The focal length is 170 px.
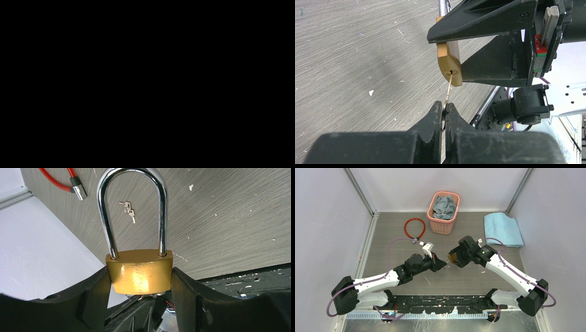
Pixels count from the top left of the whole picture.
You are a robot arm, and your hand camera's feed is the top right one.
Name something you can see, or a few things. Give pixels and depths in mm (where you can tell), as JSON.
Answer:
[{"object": "keyhole", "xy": [450, 73], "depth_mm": 158}, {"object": "key", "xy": [448, 90]}]

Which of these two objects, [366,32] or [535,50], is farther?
[366,32]

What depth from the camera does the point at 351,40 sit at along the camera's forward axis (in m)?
0.299

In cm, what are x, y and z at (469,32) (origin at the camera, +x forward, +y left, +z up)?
(12.2, -2.1, 3.6)

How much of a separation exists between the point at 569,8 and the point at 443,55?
9.1cm

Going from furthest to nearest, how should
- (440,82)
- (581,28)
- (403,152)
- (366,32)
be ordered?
1. (440,82)
2. (366,32)
3. (581,28)
4. (403,152)

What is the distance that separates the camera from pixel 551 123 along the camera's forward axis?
2.229 ft

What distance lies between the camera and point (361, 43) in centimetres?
30.8

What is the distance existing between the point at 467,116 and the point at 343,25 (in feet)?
1.048

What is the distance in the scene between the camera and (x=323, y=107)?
24.3 cm

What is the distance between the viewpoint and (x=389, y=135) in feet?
0.112

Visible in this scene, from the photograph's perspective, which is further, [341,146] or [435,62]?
[435,62]

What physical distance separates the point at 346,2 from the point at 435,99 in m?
0.255

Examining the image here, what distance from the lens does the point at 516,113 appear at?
0.392 m

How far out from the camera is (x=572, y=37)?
0.133m

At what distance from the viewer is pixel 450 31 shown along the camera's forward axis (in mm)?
128

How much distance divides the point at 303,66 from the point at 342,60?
52 millimetres

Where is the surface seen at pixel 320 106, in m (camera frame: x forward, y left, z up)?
(0.241, 0.173, -0.035)
